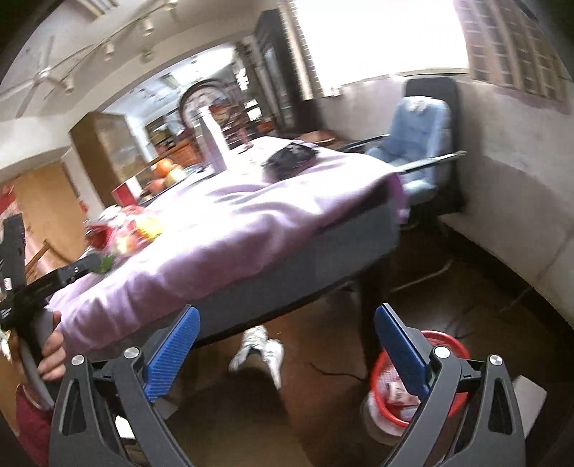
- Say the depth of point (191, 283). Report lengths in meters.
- 0.220 m
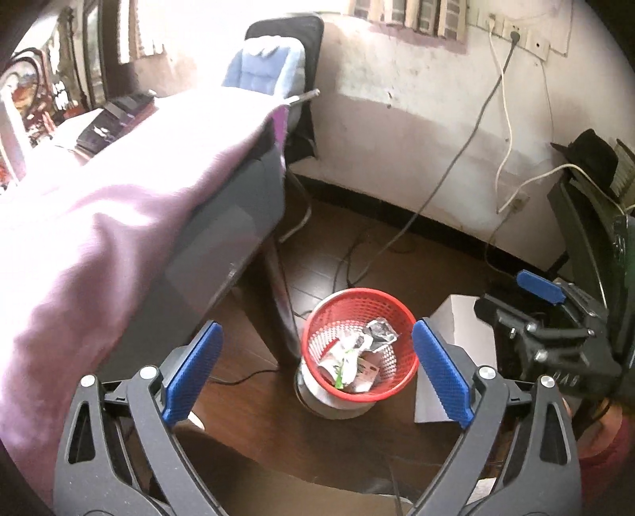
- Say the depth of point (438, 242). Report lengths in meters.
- 1.112 m
